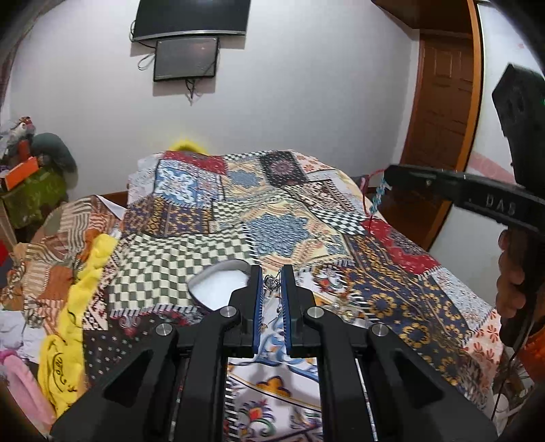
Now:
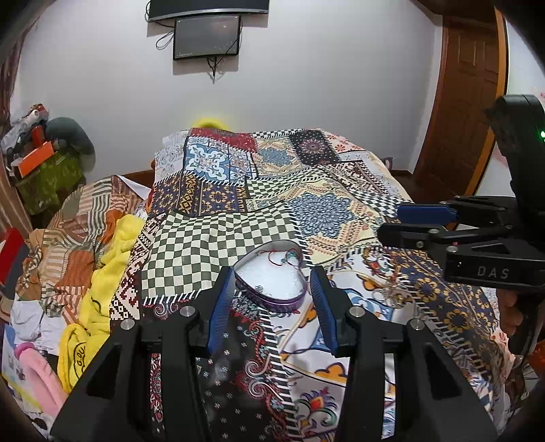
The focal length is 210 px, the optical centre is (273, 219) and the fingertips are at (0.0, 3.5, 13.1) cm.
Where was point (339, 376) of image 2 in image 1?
[277, 389]
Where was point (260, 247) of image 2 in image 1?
[214, 266]
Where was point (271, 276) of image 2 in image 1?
[222, 294]
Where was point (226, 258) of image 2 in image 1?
[183, 276]
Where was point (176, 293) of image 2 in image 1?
[138, 307]
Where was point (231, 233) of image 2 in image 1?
[190, 253]
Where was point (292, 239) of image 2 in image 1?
[246, 259]
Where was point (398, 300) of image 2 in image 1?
[348, 317]
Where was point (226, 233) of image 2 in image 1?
[185, 252]
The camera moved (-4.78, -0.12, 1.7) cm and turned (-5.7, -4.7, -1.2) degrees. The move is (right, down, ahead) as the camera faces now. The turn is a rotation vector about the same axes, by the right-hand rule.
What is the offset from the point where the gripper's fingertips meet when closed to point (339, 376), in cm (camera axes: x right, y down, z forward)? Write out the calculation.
In image 1: (277, 389)
Lens distortion: too large to triangulate
Depth by eye ≈ 14.9 cm
Right of the camera ≈ 6.2 cm
Down from the camera ≈ 14.8 cm
From the fingertips = (right, down, depth) − fingertips = (6.2, 14.8, 14.9) − (0.0, 3.5, 13.1) = (6.2, 11.3, 1.8) cm
Between the fingers? no
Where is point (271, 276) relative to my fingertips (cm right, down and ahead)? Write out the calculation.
In image 1: (222, 294)
Lens distortion: too large to triangulate
Depth by eye ≈ 27.2 cm
Right of the camera ≈ -0.2 cm
Down from the camera ≈ 7.6 cm
From the fingertips = (right, down, depth) − fingertips = (-0.2, 7.6, 27.2) − (0.0, 3.5, 13.1) = (-0.2, 4.1, 14.1) cm
Between the fingers? no
